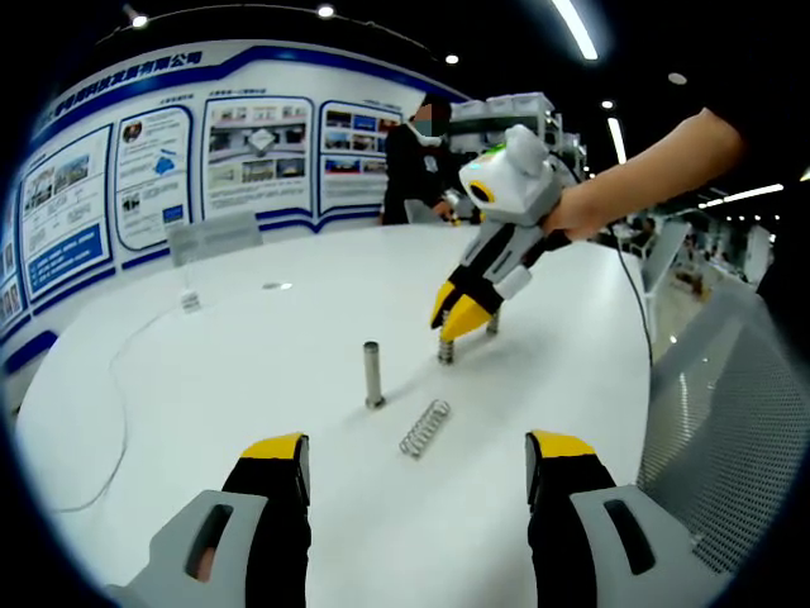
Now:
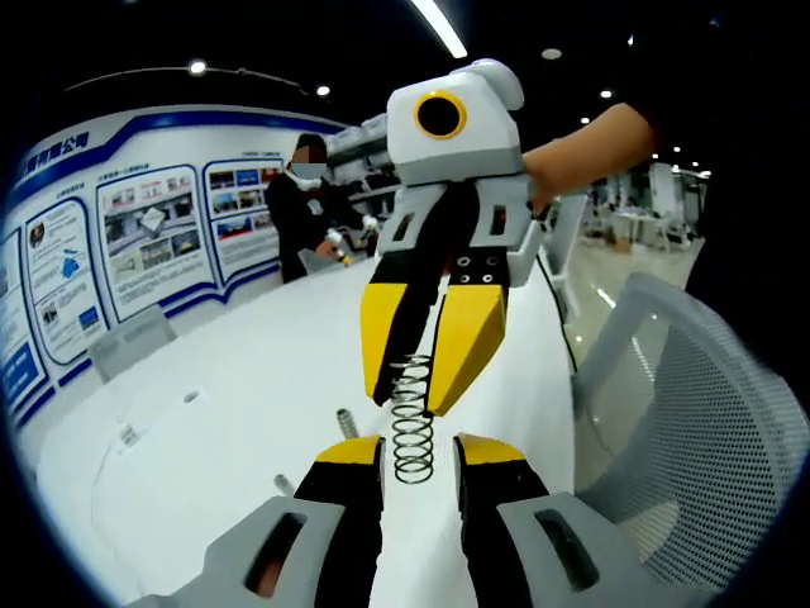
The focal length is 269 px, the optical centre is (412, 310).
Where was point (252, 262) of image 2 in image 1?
[353, 203]
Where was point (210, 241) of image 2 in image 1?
[316, 172]
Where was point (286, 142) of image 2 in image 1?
[409, 99]
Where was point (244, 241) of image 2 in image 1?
[350, 181]
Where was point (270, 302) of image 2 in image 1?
[368, 235]
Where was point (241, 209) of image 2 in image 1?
[352, 150]
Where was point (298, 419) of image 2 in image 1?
[385, 323]
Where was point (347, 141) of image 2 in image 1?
[470, 112]
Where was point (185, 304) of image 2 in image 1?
[275, 224]
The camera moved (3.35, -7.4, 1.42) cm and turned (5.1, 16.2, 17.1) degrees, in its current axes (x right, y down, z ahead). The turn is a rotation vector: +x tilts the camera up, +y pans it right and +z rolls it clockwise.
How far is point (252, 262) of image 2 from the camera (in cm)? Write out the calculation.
Match in image 1: (353, 203)
Lens distortion: too large to triangulate
Depth by eye ≈ 213.9 cm
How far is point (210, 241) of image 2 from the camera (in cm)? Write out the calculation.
Match in image 1: (316, 172)
Lens distortion: too large to triangulate
Depth by eye ≈ 172.2 cm
